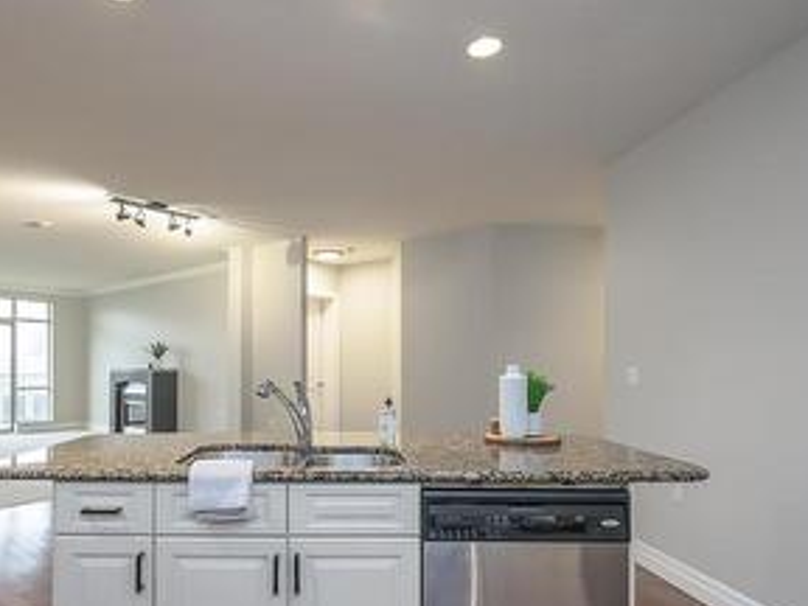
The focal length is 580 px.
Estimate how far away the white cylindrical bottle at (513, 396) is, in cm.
237.5
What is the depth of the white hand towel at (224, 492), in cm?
171.3
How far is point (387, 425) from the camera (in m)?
2.44
